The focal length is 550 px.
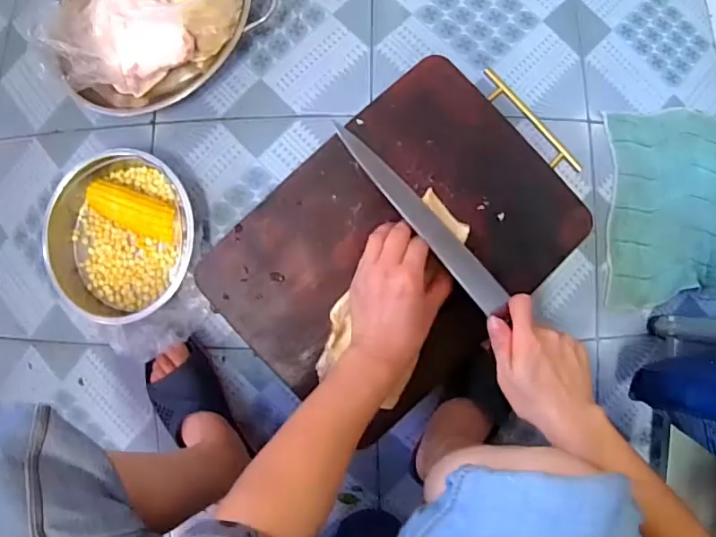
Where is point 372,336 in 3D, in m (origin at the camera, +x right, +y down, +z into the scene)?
(0.012, 0.058, 0.469)

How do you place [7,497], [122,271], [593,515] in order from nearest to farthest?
[593,515] < [7,497] < [122,271]

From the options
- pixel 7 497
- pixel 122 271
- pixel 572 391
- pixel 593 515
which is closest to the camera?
pixel 593 515

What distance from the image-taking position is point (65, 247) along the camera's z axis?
0.709 metres

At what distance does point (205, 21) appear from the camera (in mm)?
656

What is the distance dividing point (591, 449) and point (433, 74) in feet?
1.321

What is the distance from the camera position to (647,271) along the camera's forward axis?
2.334 ft

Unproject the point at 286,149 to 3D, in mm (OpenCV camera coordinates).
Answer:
(-96, -156, 719)

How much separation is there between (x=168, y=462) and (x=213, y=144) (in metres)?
0.414

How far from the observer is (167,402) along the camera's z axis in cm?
67.1

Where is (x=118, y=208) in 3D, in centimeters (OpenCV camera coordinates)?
(-32.1, -7.7, 68.6)

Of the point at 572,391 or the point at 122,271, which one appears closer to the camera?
the point at 572,391

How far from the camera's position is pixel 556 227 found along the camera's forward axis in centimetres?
54.8

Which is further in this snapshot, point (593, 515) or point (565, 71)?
point (565, 71)

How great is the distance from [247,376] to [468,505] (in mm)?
484

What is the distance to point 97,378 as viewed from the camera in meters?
0.718

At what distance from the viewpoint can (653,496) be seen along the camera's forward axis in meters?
0.367

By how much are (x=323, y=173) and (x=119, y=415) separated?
0.458m

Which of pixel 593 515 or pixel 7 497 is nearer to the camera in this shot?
pixel 593 515

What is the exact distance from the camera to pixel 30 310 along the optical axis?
714 mm

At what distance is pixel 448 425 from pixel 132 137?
1.903ft

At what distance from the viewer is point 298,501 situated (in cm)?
37.1

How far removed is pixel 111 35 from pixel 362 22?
1.167 ft
